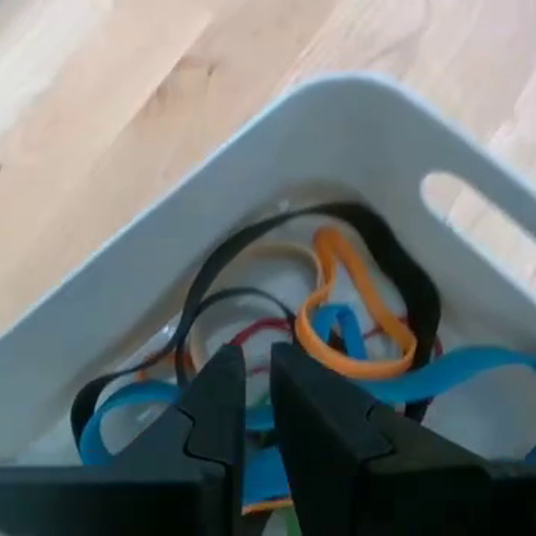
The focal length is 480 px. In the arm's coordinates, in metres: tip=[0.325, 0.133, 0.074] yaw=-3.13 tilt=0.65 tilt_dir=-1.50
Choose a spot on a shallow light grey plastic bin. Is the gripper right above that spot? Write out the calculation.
Shallow light grey plastic bin: pixel (347, 140)
Where the gripper would land: (244, 384)
Error right in the picture ≈ 0.032 m
Error up in the picture ≈ 0.068 m
Picture right, in the arm's axes = (cos(yaw), sin(yaw)) = (cos(-3.13), sin(-3.13)) = (-1.000, -0.012)
Picture up, in the arm's axes = (-sin(yaw), cos(yaw)) = (0.012, -1.000)
Move = error right * picture right + error up * picture up = 0.032 * (-1.000, -0.012) + 0.068 * (0.012, -1.000) = (-0.031, -0.068) m
Goal = tip + move = (0.325, 0.133) + (-0.031, -0.068) = (0.294, 0.065) m
Length of the move = sqrt((-0.031)^2 + (-0.068)^2) = 0.075 m
Lined up (within 0.02 m)? 0.075 >= 0.02, so no
